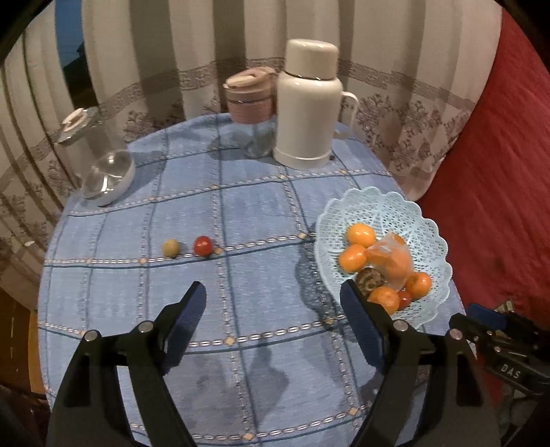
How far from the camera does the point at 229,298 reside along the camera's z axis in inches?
10.31

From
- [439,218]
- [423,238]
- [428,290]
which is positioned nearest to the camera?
[428,290]

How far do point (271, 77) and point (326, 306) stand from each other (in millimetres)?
362

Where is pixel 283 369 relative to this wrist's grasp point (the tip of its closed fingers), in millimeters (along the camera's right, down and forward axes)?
(13, 135, 79)

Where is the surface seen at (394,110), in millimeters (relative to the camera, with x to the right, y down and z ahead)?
(425, -406, 568)

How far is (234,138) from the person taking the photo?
1.498ft

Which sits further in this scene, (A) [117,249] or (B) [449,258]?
(B) [449,258]

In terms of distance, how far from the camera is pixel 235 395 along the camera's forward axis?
188 mm

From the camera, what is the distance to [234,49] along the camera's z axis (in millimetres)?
380

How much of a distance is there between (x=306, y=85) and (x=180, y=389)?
46.4 centimetres

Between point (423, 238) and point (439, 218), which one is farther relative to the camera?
point (439, 218)

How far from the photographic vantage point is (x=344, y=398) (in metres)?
0.18

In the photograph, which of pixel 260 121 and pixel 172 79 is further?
pixel 172 79

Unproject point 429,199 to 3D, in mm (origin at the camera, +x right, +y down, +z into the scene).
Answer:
(836, -142, 901)

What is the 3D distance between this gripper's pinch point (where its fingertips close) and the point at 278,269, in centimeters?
15.7

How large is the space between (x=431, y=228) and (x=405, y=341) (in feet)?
0.96

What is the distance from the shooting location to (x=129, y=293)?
0.25 m

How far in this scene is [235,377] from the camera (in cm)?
20.3

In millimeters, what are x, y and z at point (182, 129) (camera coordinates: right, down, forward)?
(-214, -231, 431)

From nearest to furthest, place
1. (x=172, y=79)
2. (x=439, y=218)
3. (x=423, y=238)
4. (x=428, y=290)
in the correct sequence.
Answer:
(x=428, y=290) < (x=423, y=238) < (x=172, y=79) < (x=439, y=218)

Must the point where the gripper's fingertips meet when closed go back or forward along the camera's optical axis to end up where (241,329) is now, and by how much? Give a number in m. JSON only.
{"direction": "forward", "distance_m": 0.108}

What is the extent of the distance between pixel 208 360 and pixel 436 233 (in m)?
0.37

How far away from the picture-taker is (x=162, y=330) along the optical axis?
7.1 centimetres

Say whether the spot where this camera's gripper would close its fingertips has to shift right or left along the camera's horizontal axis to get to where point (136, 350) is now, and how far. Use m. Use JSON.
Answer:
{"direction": "left", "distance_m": 0.051}

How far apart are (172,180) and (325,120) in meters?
0.31

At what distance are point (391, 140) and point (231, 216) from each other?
2.243ft

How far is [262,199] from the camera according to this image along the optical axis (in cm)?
35.4
